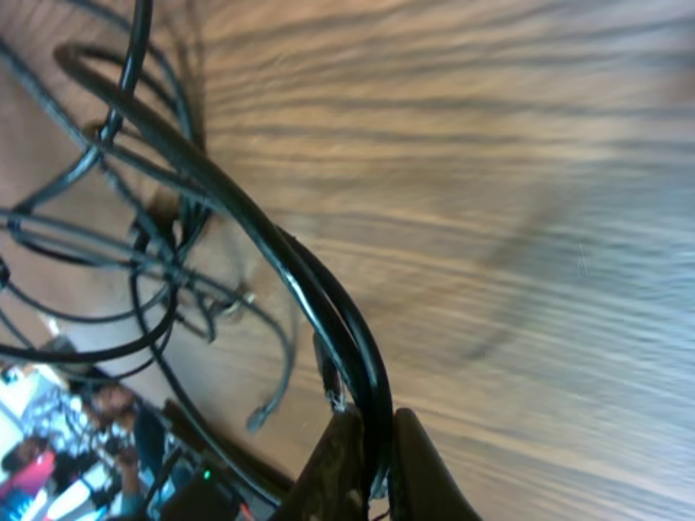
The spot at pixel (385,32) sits 0.117 meters from the camera.
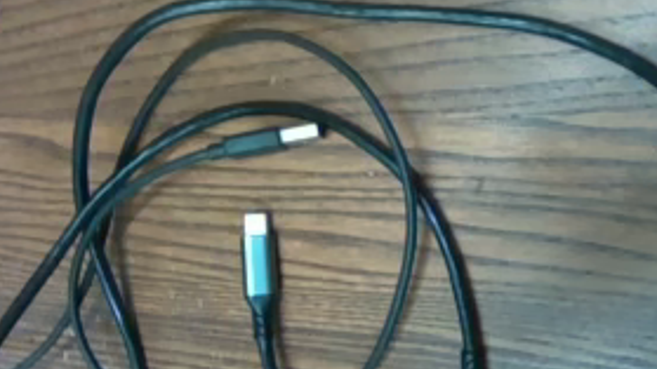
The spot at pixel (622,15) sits 0.204 meters from the camera.
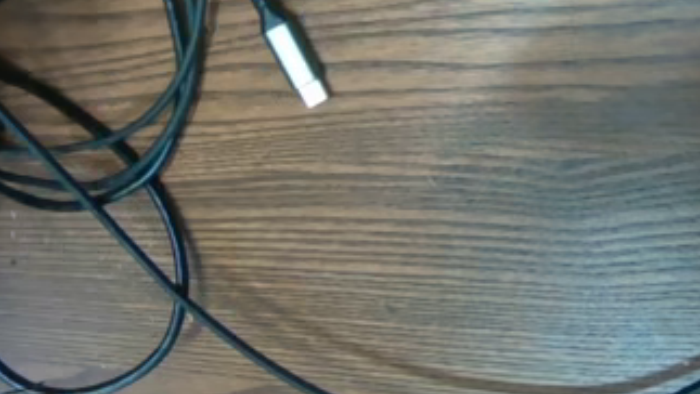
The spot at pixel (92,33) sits 0.274 meters from the camera.
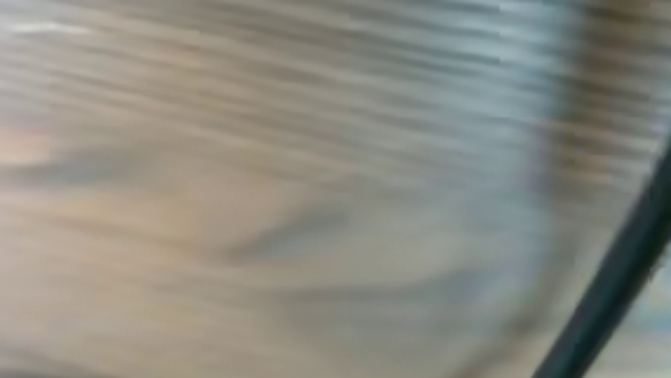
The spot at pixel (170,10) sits 0.094 meters from the camera.
